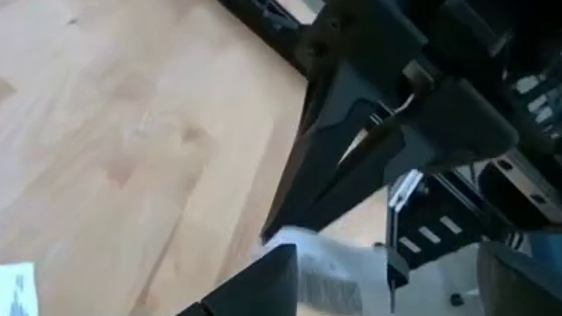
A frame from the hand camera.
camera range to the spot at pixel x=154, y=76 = 42.8 centimeters.
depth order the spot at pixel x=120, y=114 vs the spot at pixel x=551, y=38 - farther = The spot at pixel x=120, y=114.
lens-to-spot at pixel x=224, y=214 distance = 39.2 centimeters.
